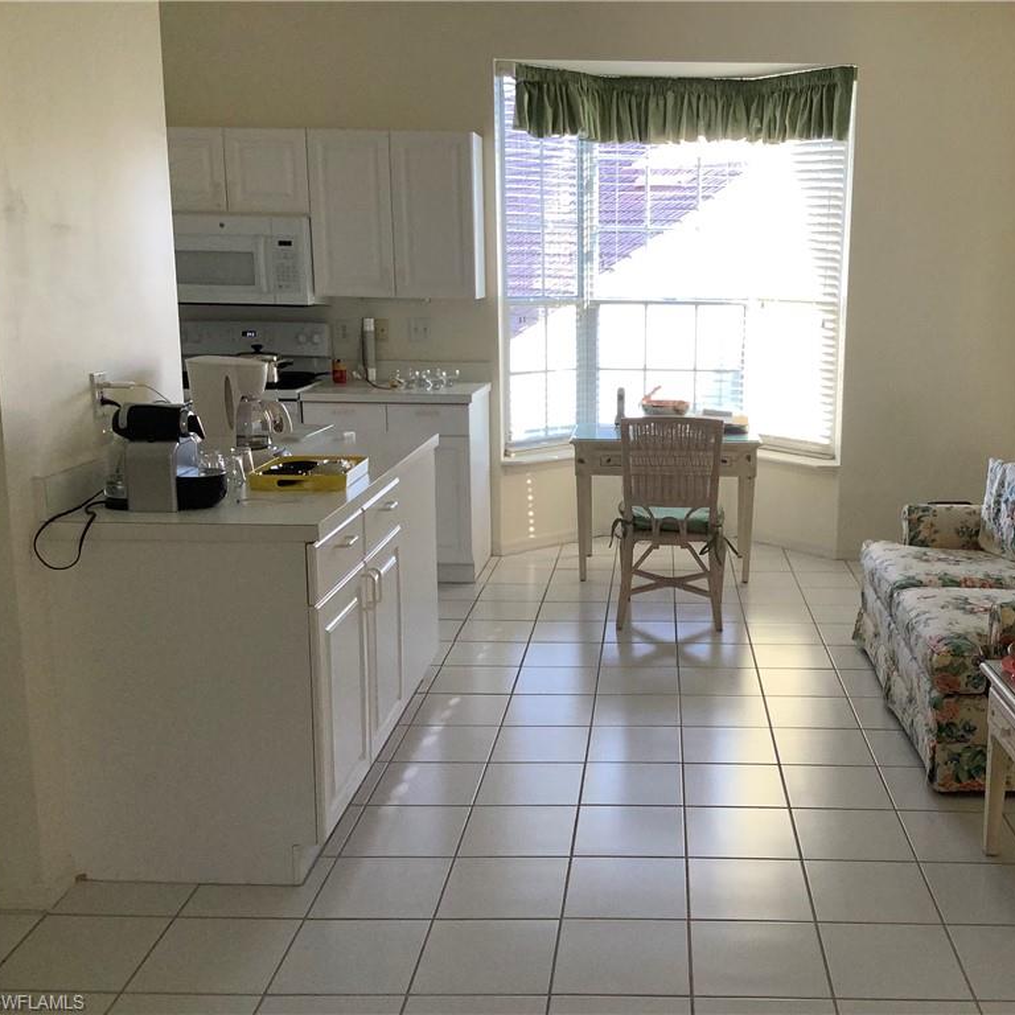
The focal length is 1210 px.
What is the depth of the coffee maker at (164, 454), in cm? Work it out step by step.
Edges: (107, 492), (226, 492)
Real span ≈ 29.6 cm
Apparent span = 226 - 107 = 119 px
Distance = focal length * real span / apparent span = 1210 * 29.6 / 119 = 301.0 cm
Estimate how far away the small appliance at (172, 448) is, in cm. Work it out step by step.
Edges: (106, 493), (226, 493)
Real span ≈ 29.6 cm
Apparent span = 226 - 106 = 120 px
Distance = focal length * real span / apparent span = 1210 * 29.6 / 120 = 298.5 cm
